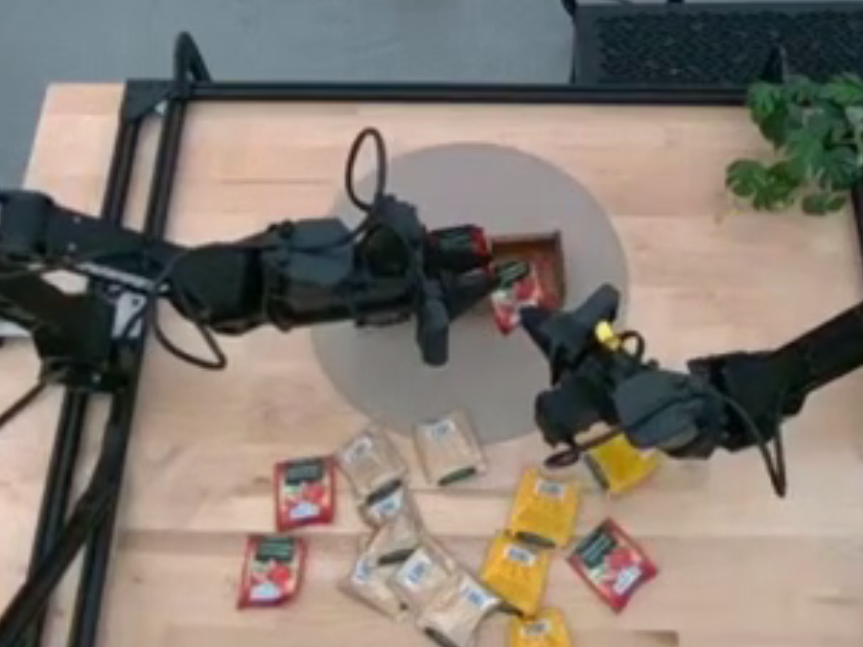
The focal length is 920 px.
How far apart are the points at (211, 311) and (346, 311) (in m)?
0.12
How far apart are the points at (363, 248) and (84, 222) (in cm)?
24.0
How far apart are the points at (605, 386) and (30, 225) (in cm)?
48.6
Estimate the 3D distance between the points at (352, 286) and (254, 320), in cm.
9.0
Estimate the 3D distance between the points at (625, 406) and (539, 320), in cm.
11.7
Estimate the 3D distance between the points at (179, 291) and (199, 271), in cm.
2.4
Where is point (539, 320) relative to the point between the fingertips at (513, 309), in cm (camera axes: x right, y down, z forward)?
2.4, 0.9, -2.3
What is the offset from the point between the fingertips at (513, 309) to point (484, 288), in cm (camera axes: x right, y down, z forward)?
-2.8, -2.1, -2.7
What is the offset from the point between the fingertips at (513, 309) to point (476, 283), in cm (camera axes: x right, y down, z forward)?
-3.6, -2.8, -3.7
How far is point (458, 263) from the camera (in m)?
0.90
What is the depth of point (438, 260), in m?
0.89
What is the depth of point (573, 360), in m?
0.83
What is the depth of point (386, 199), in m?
0.83
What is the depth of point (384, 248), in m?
0.81
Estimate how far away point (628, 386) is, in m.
0.81
